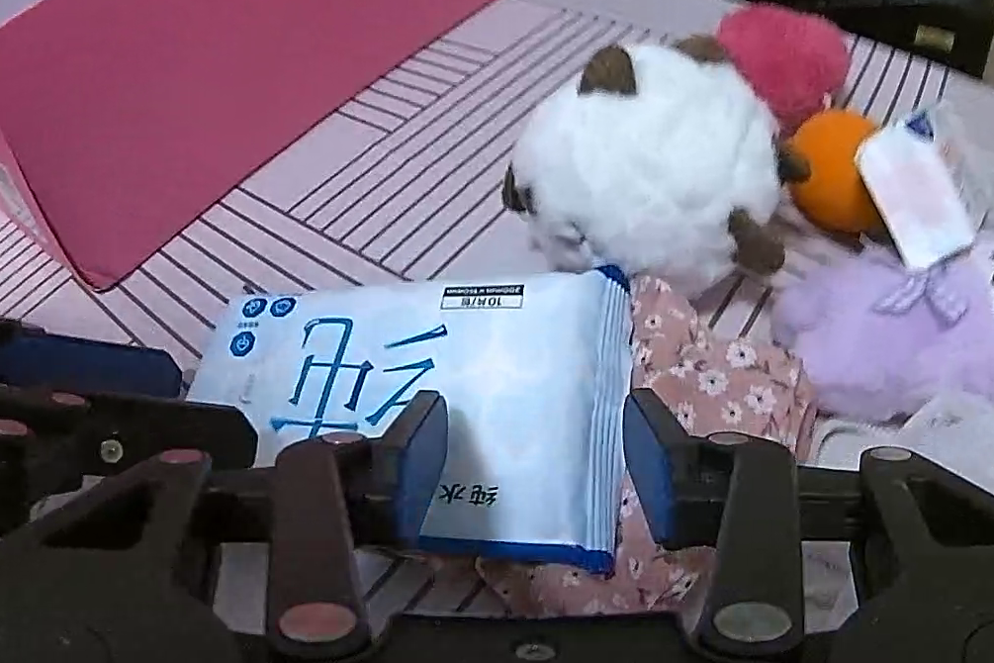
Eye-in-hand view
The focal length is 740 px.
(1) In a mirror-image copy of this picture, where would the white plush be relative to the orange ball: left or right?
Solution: right
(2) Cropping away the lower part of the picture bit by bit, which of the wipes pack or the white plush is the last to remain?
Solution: the white plush
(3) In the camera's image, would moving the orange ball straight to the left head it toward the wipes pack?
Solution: yes
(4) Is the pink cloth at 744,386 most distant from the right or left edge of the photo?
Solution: left
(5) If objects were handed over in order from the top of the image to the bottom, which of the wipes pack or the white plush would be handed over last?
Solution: the wipes pack
